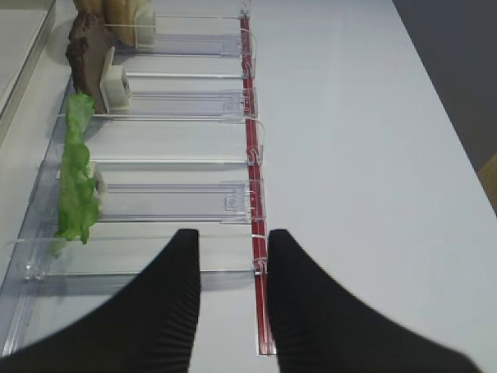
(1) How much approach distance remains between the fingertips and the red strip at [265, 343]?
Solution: About 105 mm
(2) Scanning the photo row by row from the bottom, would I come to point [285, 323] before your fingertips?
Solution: Yes
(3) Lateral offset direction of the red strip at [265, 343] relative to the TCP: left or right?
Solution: Right
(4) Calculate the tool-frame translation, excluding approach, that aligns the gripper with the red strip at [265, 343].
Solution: 21 mm to the right, 144 mm down
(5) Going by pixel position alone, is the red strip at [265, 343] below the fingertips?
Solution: Yes
